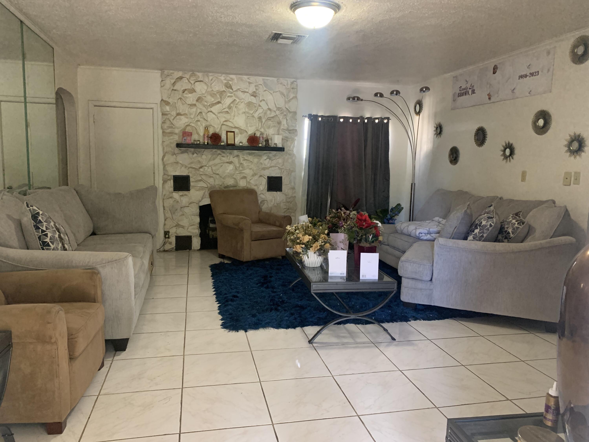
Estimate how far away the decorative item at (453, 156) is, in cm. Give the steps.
Edges: (453, 146), (453, 165)
Real size: about 24.8 cm
Size in pixels = 165 - 146 = 19 px
Focal length: about 440 px
Depth = focal length * real size / size in pixels = 440 * 24.8 / 19 = 574.3 cm
